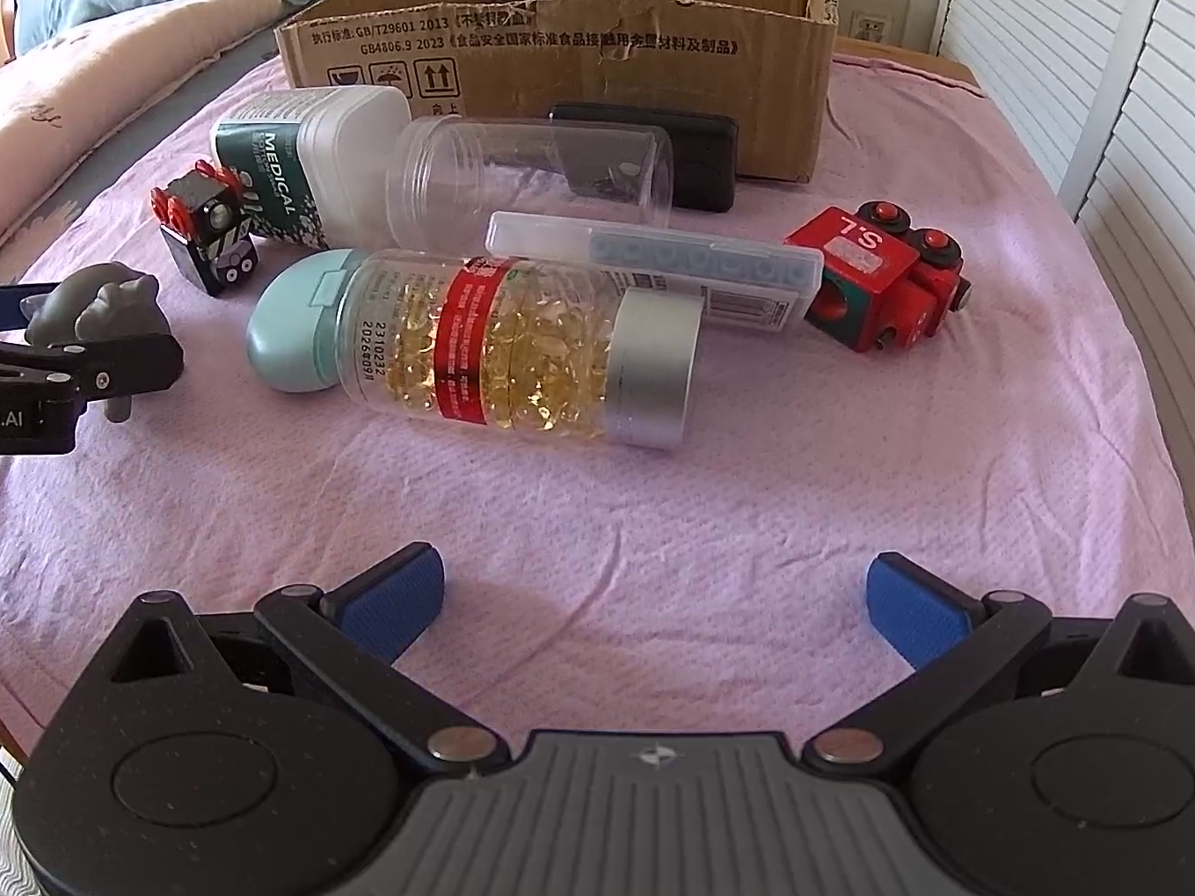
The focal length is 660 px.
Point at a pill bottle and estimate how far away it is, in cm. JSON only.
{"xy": [510, 345], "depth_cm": 15.1}
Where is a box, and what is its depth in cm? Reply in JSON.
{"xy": [661, 19], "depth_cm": 22.0}
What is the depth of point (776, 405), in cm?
19.1
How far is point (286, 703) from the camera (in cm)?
5.7
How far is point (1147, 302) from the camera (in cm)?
43.0
